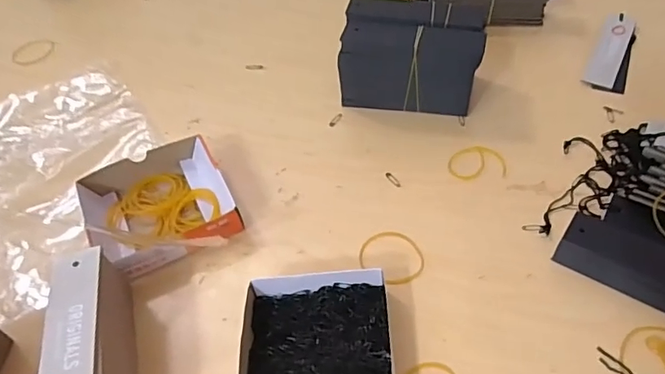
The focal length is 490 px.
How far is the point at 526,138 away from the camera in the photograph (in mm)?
453

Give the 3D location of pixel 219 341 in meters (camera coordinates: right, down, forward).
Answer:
(-0.080, 0.111, 0.356)

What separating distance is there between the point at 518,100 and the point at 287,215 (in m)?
0.258

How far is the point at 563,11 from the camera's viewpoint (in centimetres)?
57.7

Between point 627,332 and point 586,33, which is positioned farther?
point 586,33

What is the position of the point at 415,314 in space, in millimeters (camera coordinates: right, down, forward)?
(61, 93, 348)

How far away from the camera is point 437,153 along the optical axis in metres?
0.451

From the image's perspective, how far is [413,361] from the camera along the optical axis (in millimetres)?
324

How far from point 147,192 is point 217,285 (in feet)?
0.384

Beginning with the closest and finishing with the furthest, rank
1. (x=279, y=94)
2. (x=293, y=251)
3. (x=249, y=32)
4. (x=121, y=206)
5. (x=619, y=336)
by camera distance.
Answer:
(x=619, y=336), (x=293, y=251), (x=121, y=206), (x=279, y=94), (x=249, y=32)

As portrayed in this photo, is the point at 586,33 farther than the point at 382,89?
Yes

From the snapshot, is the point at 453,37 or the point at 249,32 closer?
the point at 453,37

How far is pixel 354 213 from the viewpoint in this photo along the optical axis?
416 mm

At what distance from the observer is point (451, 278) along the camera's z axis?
0.364 meters

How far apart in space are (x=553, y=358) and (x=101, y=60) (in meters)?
0.547

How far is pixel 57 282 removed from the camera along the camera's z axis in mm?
333

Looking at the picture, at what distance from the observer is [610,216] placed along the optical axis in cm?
37.0

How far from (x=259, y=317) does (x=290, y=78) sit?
0.286 metres

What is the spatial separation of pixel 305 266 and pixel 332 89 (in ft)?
0.715

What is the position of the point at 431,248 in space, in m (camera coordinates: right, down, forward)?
(0.080, 0.049, 0.384)

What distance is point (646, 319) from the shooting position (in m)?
0.319

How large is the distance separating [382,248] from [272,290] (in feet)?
0.302

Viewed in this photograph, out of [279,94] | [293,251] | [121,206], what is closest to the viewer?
[293,251]
